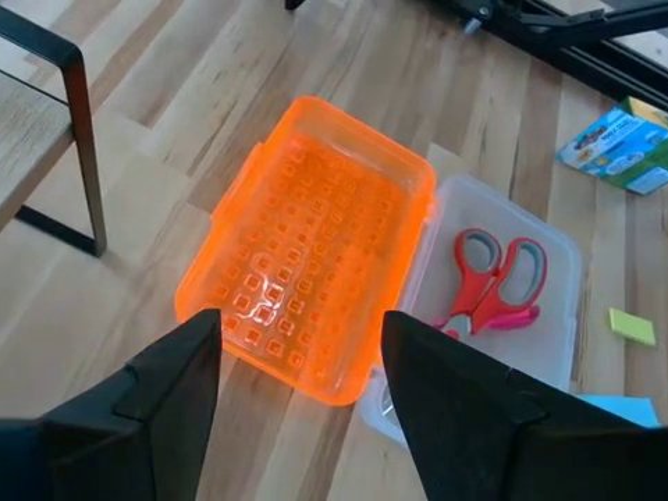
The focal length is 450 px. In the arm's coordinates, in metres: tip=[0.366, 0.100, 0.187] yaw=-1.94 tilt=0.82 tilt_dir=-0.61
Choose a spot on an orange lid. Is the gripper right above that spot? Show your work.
Orange lid: pixel (301, 263)
Spot straight below the gripper: (210, 416)
Offset right in the image ≈ 0.064 m
Offset up in the image ≈ 0.112 m
Image right, in the arm's axes = (cos(yaw), sin(yaw)) = (cos(-1.94), sin(-1.94)) = (-0.361, -0.933)
Image up, in the arm's axes = (-sin(yaw), cos(yaw)) = (0.933, -0.361)
Move = offset right × image right + offset up × image up = 0.064 × (-0.361, -0.933) + 0.112 × (0.933, -0.361) = (0.081, -0.100) m
Target = tip + move = (0.366, 0.100) + (0.081, -0.100) = (0.447, 0.000) m
Distance to move = √(0.081² + (-0.100)²) = 0.129 m
Lined up (within 0.02 m)? 0.129 ≥ 0.02, so no
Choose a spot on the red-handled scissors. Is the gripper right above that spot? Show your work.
Red-handled scissors: pixel (483, 311)
Spot straight below the gripper: (210, 416)
Offset right in the image ≈ 0.202 m
Offset up in the image ≈ 0.077 m
Image right, in the arm's axes = (cos(yaw), sin(yaw)) = (cos(-1.94), sin(-1.94)) = (-0.361, -0.933)
Image up, in the arm's axes = (-sin(yaw), cos(yaw)) = (0.933, -0.361)
Move = offset right × image right + offset up × image up = 0.202 × (-0.361, -0.933) + 0.077 × (0.933, -0.361) = (-0.001, -0.216) m
Target = tip + move = (0.366, 0.100) + (-0.001, -0.216) = (0.365, -0.116) m
Distance to move = √((-0.001)² + (-0.216)²) = 0.216 m
Lined up (within 0.02 m)? 0.216 ≥ 0.02, so no
